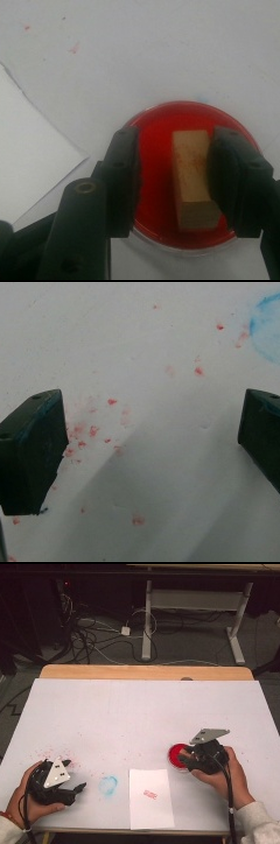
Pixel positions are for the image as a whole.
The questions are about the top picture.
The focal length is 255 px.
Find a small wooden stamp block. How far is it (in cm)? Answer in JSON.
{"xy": [193, 175], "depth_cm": 9.3}
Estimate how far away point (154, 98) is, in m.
0.16
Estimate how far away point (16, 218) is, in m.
0.13
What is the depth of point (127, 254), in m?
0.12
